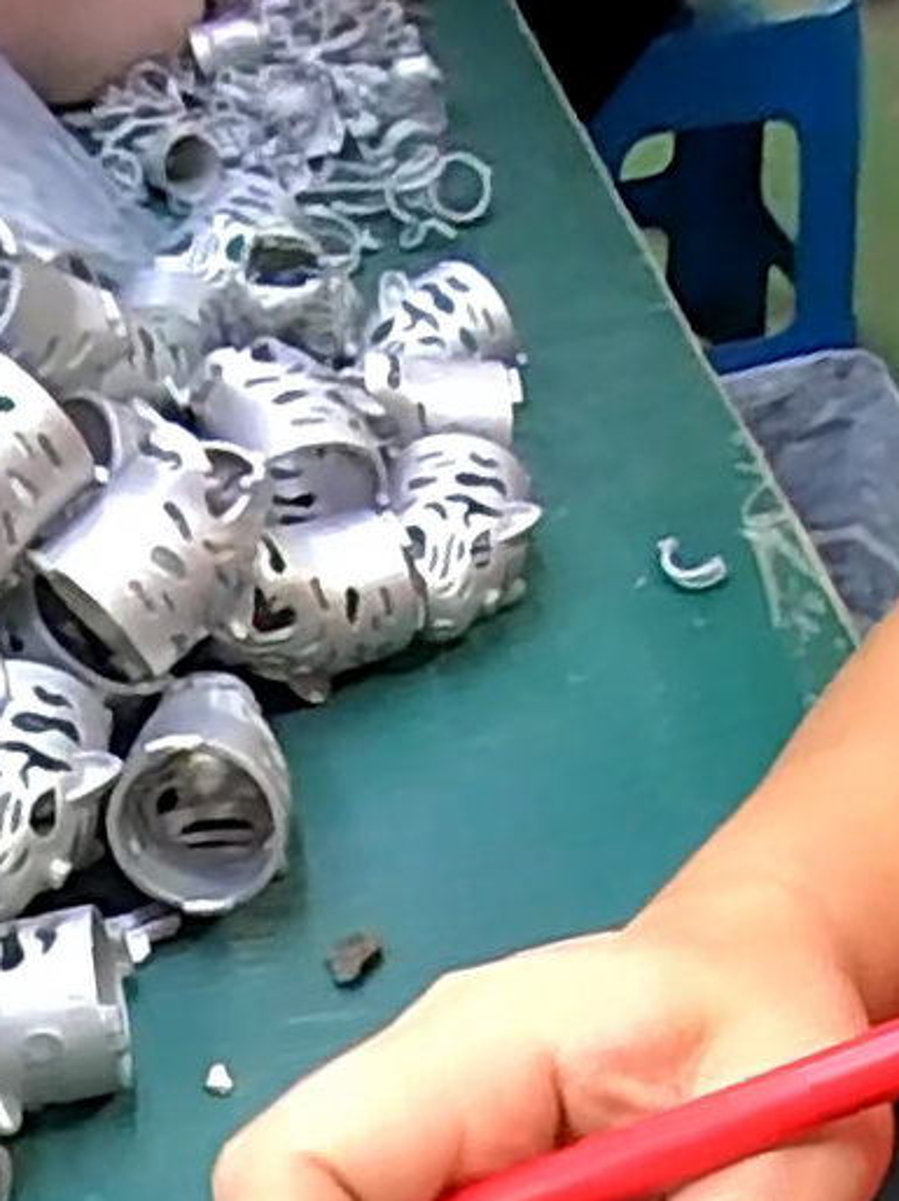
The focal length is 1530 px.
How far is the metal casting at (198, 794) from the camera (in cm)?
34.6
